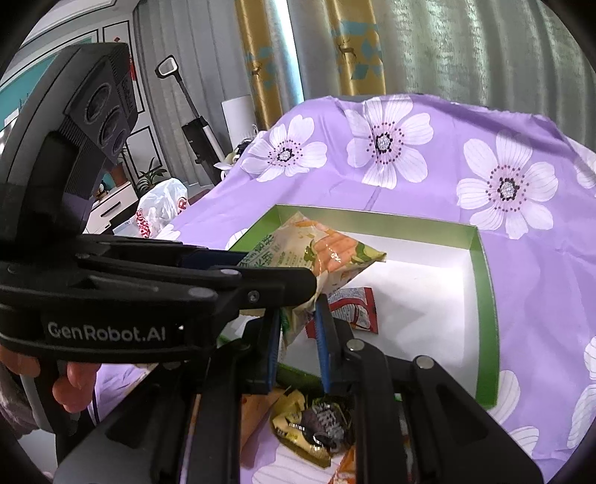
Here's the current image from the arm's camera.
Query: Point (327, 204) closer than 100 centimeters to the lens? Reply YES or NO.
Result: YES.
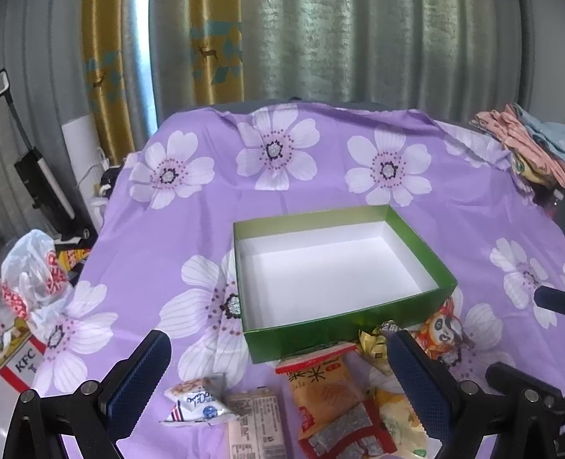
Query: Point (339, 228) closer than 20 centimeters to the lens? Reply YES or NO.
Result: NO.
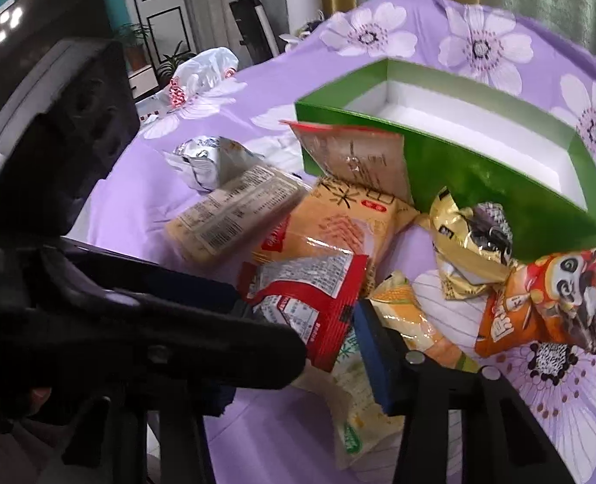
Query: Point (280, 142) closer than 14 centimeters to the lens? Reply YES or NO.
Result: NO.
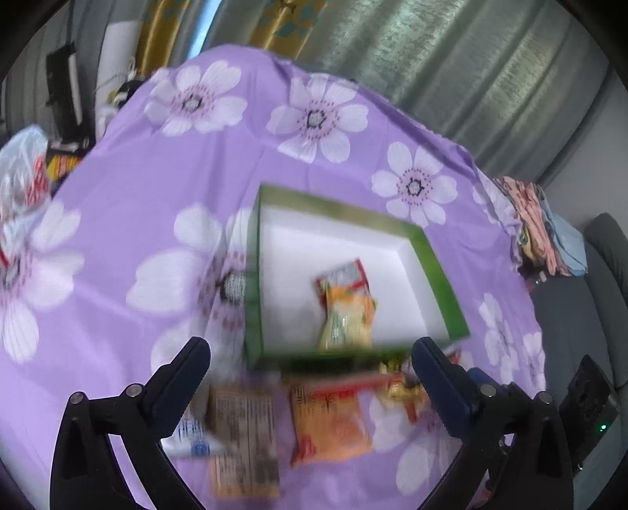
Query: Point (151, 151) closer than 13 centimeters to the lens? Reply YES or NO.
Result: NO.
